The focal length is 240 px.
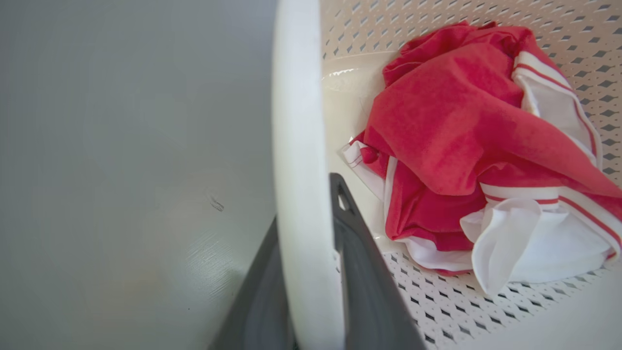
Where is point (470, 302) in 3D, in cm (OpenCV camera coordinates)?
(9.8, 8.2, 14.1)

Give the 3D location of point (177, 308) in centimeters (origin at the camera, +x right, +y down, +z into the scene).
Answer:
(-12.1, 13.0, 21.5)

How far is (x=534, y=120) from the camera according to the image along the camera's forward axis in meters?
0.12

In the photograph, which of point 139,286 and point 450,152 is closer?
point 450,152

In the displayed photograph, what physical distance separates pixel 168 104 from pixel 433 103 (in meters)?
0.21

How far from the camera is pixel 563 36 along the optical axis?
15.8cm

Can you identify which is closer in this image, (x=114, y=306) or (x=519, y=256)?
(x=519, y=256)

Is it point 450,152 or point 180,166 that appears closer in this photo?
point 450,152

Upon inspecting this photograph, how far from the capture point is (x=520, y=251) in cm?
13.0

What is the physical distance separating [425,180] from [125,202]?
0.24 meters

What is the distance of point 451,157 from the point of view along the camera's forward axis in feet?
0.46

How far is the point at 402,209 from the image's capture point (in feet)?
0.57

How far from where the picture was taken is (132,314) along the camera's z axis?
0.21m

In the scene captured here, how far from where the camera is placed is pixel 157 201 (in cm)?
21.0

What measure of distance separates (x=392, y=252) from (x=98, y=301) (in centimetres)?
25.9

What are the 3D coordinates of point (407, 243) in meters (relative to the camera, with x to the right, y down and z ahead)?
(0.073, 0.056, 0.177)

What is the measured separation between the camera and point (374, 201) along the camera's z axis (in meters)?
0.18

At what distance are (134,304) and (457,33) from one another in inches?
13.20

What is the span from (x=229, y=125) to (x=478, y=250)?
8.41 inches

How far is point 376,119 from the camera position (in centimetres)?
15.2
